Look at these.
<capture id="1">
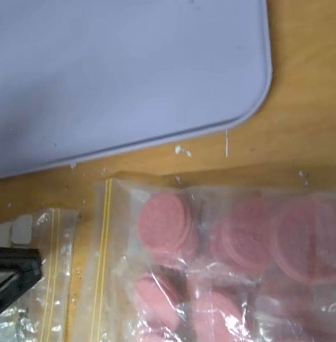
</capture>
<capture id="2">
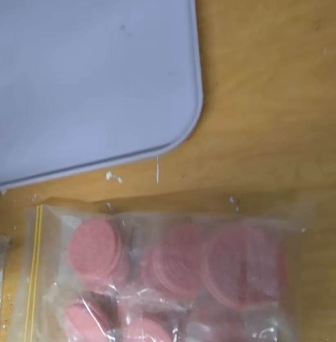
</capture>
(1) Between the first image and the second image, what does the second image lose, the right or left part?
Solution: Left
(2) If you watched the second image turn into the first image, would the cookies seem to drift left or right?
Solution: Right
